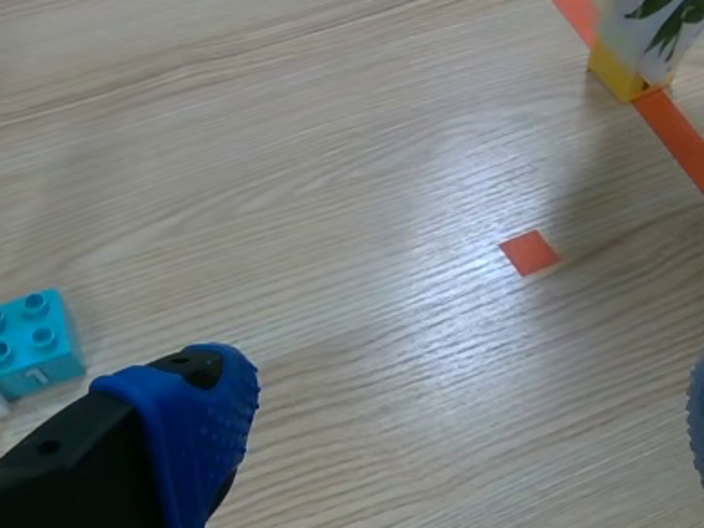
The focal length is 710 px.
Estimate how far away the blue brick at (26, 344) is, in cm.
27.9
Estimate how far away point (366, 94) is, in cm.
35.9
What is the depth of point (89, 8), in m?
0.385
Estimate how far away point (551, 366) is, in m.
0.292
